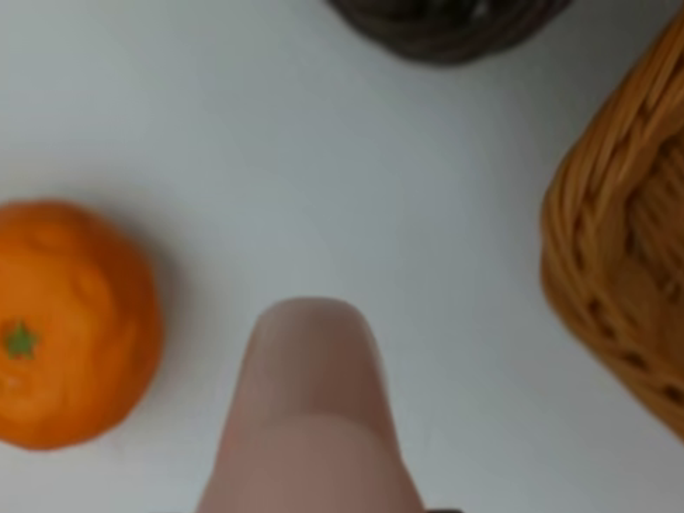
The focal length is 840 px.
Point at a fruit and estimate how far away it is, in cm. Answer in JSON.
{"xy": [40, 326], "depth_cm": 23.9}
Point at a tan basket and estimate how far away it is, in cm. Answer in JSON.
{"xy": [635, 207], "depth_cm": 26.9}
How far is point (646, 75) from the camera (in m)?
0.21
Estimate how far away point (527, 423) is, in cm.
30.3
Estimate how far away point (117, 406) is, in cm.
25.5
